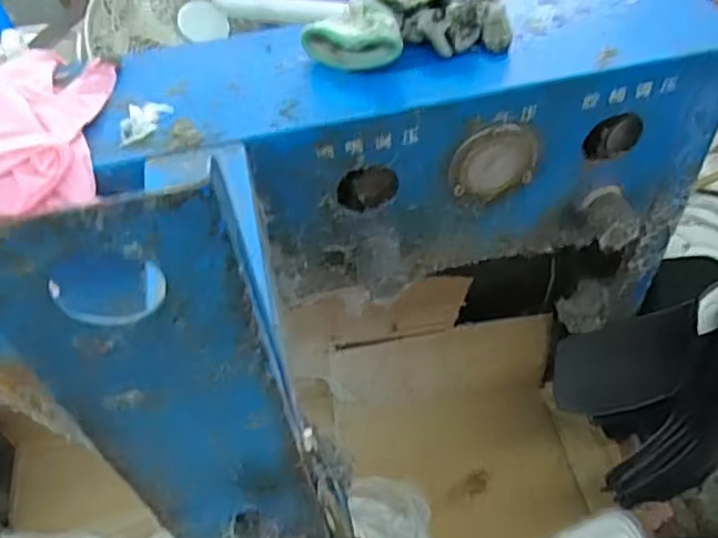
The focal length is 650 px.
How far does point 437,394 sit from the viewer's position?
700mm

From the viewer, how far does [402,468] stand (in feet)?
2.273

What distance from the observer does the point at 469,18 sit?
38.4 cm

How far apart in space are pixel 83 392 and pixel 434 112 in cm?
26.4

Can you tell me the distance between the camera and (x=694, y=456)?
1.788 ft

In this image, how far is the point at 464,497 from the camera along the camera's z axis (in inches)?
26.78

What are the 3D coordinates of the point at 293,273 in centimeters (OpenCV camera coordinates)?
(-4.5, 0.3, 44.6)

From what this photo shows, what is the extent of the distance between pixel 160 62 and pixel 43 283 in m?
0.303

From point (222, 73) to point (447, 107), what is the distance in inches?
5.53

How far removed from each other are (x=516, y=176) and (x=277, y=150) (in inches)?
6.17

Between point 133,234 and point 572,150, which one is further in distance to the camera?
point 572,150

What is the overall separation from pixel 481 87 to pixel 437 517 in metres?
0.472

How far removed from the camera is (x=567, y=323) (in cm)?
63.4

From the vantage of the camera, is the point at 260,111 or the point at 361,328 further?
the point at 361,328

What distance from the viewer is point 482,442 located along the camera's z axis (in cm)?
69.2

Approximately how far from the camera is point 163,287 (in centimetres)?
15.6

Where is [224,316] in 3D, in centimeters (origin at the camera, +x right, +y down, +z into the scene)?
(-3.4, 1.2, 16.7)

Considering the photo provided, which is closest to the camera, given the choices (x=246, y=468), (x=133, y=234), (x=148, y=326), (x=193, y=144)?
(x=133, y=234)

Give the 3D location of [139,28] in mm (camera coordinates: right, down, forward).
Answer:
(-232, -254, 695)

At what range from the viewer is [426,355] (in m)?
0.698

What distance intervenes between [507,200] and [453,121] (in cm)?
8.2

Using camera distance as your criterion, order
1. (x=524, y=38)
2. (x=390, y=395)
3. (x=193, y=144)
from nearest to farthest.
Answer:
(x=193, y=144) → (x=524, y=38) → (x=390, y=395)

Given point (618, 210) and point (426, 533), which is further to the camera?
point (426, 533)
